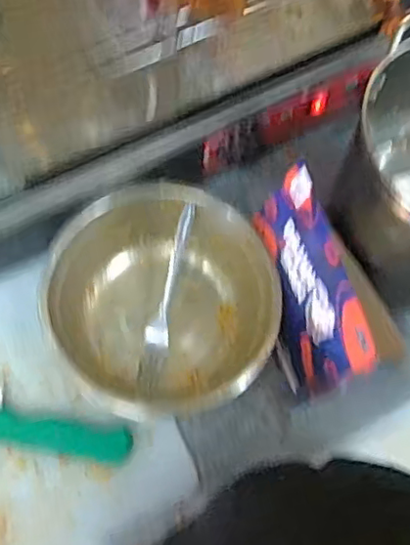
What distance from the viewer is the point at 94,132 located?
66.8 centimetres

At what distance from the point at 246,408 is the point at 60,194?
0.270m

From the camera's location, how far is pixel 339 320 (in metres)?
0.480

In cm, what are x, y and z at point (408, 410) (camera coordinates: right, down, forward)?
(19.2, 12.9, 58.2)

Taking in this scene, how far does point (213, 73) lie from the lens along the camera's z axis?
596mm

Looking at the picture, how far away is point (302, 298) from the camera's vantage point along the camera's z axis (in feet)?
1.717

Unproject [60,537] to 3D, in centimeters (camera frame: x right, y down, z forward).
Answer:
(-12.8, 23.1, 54.3)

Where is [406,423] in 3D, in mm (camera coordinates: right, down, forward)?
(189, 140, 578)

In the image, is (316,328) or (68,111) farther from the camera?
(68,111)

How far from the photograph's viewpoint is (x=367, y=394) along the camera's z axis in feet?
1.931

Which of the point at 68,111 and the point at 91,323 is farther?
the point at 68,111

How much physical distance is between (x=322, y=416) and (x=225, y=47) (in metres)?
0.376

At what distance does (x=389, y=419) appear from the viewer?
0.581 m

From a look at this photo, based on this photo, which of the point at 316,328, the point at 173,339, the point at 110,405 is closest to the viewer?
the point at 316,328

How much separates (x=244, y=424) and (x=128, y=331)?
5.61 inches

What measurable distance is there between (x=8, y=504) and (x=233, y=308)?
26.8 centimetres

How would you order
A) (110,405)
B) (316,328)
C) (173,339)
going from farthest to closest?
(173,339) > (110,405) > (316,328)

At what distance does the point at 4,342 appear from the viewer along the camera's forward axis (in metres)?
0.586

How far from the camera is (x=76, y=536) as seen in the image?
1.787 ft

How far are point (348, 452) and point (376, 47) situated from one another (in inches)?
15.55

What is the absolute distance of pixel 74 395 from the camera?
1.869 ft

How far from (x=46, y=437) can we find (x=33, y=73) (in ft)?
1.212

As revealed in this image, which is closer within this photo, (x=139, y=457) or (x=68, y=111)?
(x=139, y=457)
